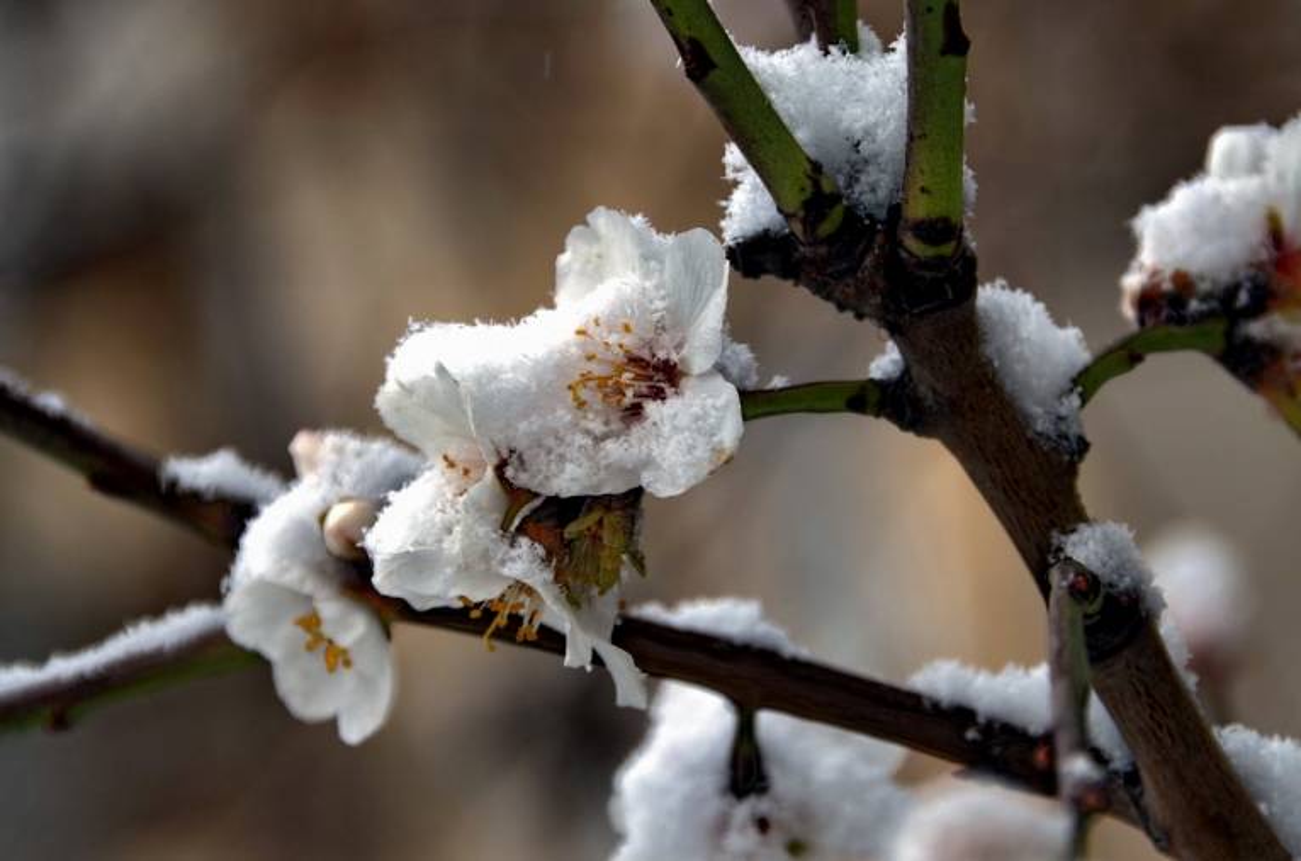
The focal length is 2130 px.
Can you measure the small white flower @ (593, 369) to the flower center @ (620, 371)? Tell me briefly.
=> Looks like 0.003 m.
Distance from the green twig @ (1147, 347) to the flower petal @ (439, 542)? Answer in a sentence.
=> It's about 0.074 m.
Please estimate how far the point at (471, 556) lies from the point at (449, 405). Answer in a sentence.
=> The distance is about 0.015 m.
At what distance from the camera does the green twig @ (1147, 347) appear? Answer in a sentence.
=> It's 0.216 m away.
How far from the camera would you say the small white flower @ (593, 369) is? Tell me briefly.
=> 0.211 m, roughly.
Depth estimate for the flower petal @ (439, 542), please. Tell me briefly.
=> About 0.204 m.
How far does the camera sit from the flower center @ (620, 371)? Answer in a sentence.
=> The depth is 0.210 m.
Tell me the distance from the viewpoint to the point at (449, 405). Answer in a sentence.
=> I'd estimate 0.204 m.
